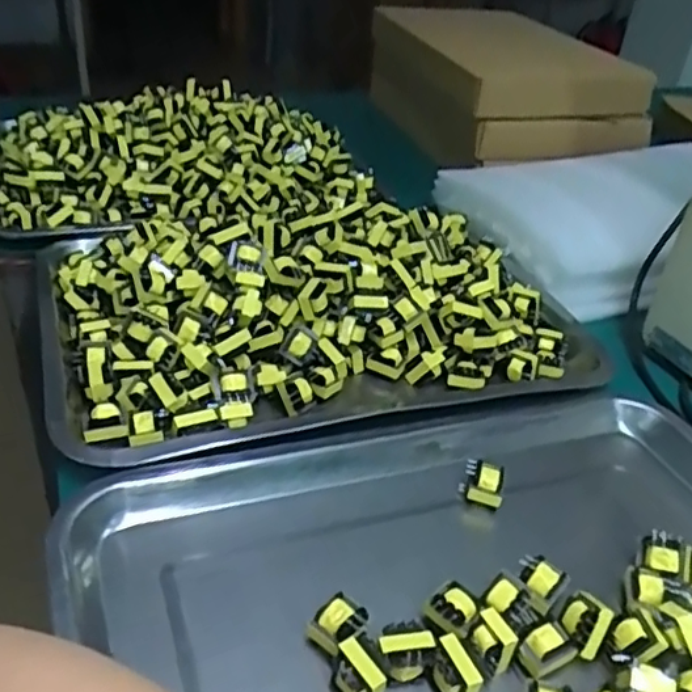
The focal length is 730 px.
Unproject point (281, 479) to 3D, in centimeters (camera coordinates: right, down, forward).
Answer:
(-3.7, 7.5, 41.2)

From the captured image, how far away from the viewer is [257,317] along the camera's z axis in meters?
0.471

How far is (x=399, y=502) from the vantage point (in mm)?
417

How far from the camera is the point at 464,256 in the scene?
597mm

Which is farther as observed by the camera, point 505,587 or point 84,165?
point 84,165

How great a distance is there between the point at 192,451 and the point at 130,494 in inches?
1.64

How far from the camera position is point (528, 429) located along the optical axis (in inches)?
18.53

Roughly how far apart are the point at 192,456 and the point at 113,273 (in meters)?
0.176

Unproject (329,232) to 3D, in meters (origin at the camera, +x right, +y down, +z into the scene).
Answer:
(-0.012, -0.082, 0.529)

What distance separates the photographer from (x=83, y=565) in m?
0.349

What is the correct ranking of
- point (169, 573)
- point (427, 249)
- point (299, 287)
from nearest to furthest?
point (169, 573)
point (299, 287)
point (427, 249)

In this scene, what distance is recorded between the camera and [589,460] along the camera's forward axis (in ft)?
1.537

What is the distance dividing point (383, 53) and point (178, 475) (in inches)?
31.22

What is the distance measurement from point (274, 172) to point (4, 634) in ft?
1.684

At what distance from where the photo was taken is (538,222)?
644 mm

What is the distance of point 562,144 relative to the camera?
78.7cm

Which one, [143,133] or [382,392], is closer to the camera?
[382,392]

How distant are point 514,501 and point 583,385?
110 mm

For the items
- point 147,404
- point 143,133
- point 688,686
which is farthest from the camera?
point 143,133

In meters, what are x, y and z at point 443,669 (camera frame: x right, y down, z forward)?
(0.043, 0.141, 0.318)

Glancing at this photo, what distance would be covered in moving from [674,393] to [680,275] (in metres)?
0.088

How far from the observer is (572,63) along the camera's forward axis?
0.739 m

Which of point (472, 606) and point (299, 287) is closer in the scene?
point (472, 606)
